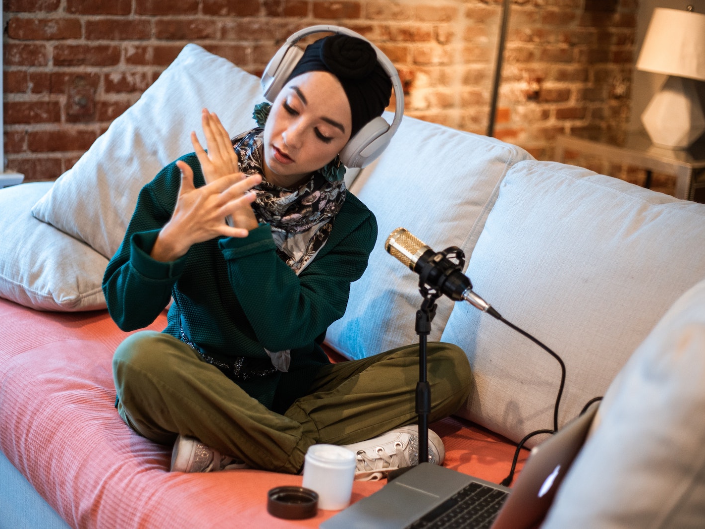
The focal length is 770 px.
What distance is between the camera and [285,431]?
1.26 metres

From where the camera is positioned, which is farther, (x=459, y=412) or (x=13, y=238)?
(x=13, y=238)

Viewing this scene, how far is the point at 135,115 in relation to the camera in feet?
6.41

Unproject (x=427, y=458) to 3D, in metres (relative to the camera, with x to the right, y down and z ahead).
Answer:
(0.12, 0.32, 1.27)

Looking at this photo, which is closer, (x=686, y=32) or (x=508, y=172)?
(x=508, y=172)

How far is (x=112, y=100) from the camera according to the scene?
2.41 m

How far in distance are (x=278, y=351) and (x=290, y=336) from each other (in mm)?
73

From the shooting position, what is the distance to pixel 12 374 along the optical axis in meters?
1.45

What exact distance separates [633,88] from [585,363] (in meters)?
2.29

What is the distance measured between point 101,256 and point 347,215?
0.73m

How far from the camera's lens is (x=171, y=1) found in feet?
7.92

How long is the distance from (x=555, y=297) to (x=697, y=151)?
1520mm

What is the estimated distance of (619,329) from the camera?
127 cm

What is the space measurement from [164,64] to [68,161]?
17.2 inches

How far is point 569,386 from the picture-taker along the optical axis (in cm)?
131

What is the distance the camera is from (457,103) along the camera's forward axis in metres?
3.15

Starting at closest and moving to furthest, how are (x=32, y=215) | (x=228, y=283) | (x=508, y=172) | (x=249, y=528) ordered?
(x=249, y=528), (x=228, y=283), (x=508, y=172), (x=32, y=215)

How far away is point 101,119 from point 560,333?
1.68m

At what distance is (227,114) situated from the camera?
1917 mm

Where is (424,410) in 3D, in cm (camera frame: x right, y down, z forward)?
(12, 24, 126)

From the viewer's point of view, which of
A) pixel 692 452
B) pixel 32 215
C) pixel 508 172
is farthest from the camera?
pixel 32 215

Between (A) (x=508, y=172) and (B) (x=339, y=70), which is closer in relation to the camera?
(B) (x=339, y=70)

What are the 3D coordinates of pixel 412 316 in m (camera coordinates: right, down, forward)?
(0.12, 0.11, 1.55)
